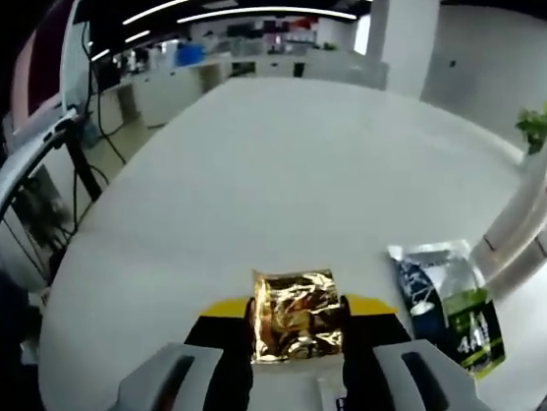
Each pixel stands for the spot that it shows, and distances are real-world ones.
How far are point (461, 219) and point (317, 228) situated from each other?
208mm

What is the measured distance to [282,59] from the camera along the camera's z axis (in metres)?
1.73

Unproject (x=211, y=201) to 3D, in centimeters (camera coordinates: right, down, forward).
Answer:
(-6.8, -0.5, 22.2)

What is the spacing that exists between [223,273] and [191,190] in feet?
0.40

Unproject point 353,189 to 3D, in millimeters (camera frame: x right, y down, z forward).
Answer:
(94, -20, 235)

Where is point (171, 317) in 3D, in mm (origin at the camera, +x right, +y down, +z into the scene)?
(-81, 85, 130)

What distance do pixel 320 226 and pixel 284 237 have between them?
0.04m

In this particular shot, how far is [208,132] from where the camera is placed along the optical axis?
0.36 m

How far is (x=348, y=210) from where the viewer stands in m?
0.21

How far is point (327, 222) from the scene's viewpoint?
0.20 metres

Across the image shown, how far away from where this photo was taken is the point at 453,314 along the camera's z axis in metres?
0.11

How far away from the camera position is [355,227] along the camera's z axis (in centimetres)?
19.2

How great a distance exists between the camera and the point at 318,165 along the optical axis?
0.27 m

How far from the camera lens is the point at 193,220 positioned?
0.663 ft

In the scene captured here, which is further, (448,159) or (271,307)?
(448,159)

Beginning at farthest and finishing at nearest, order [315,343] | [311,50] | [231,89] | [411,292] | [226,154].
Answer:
[311,50] > [231,89] > [226,154] > [411,292] > [315,343]

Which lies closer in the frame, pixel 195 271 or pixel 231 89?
pixel 195 271

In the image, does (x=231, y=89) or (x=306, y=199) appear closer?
(x=306, y=199)

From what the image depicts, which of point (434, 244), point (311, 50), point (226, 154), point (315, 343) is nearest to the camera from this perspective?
point (315, 343)

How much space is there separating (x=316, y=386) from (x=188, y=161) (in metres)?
0.30

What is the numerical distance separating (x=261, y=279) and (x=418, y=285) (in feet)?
0.44

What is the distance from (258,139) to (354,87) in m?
0.66

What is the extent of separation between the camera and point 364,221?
0.20 meters
